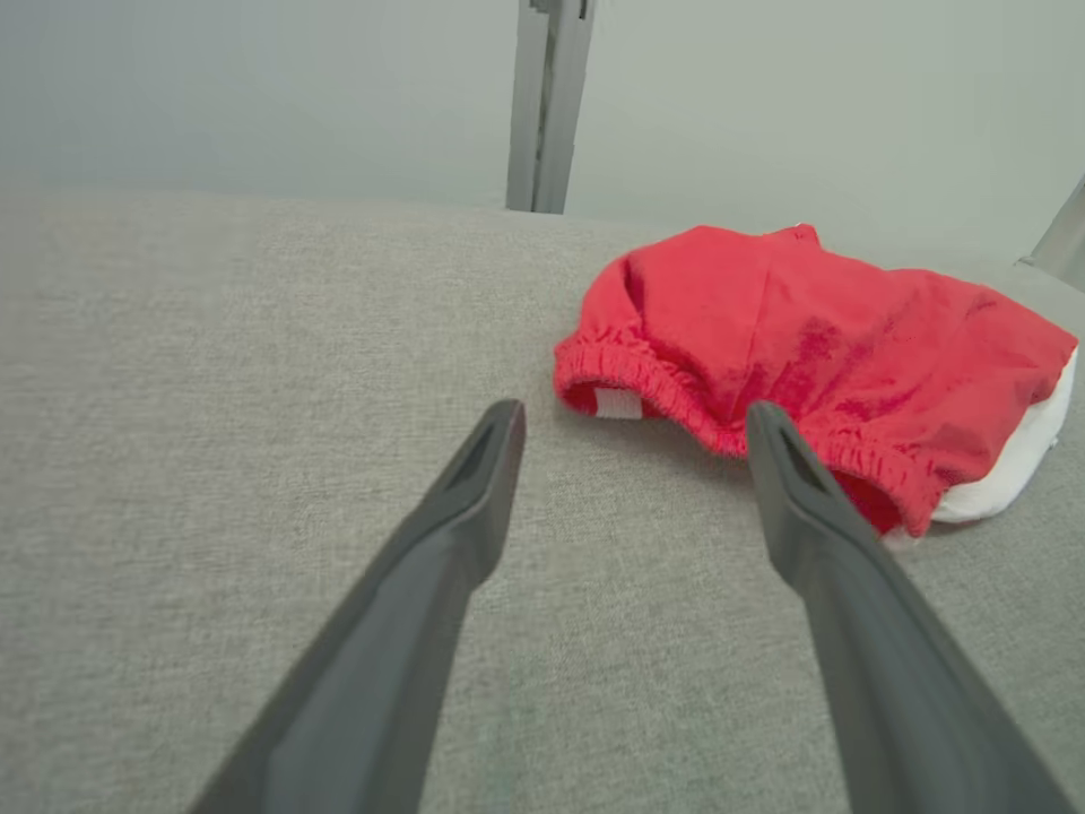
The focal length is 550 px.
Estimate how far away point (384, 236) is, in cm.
31.9
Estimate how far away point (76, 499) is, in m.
0.159
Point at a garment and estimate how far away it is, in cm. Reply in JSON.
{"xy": [809, 351], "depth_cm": 21.7}
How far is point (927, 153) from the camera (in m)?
0.828
